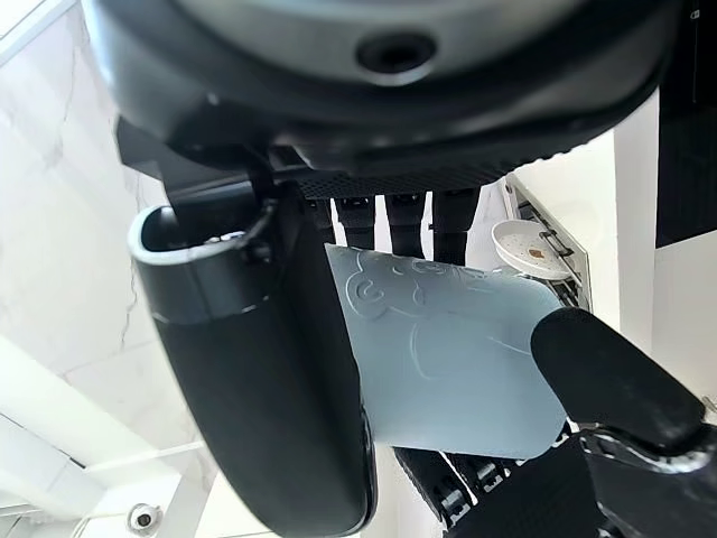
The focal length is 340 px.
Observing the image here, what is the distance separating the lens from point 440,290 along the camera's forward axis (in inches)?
4.73

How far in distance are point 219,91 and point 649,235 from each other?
0.46 m

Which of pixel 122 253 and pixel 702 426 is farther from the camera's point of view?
pixel 122 253

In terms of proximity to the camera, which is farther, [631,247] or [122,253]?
[122,253]

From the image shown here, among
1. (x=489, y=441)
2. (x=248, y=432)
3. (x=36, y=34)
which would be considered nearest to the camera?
(x=248, y=432)

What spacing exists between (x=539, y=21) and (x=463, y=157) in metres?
0.02

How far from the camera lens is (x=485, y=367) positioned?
0.11 metres

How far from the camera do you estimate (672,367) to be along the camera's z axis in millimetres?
518

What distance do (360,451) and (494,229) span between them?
0.67 metres

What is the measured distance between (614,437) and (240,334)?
10.0 centimetres

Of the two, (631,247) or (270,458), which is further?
(631,247)

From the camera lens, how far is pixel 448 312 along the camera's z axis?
0.385ft

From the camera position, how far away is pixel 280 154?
0.195 feet

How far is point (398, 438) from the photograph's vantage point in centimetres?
11.3

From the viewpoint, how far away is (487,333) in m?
0.12

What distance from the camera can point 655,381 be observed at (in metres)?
0.09

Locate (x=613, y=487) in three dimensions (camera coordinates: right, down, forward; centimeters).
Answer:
(7.0, 5.7, 9.3)

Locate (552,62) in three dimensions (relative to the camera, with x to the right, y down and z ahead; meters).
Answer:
(0.026, -0.030, 0.046)

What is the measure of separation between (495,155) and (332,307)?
4.5 centimetres

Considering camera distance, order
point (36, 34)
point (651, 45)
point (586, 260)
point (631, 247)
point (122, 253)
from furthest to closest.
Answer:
point (122, 253) → point (36, 34) → point (586, 260) → point (631, 247) → point (651, 45)

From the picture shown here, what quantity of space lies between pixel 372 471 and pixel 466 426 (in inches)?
1.35

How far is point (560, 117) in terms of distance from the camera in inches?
2.08

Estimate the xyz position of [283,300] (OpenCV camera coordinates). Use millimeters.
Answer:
(-14, 4, 63)
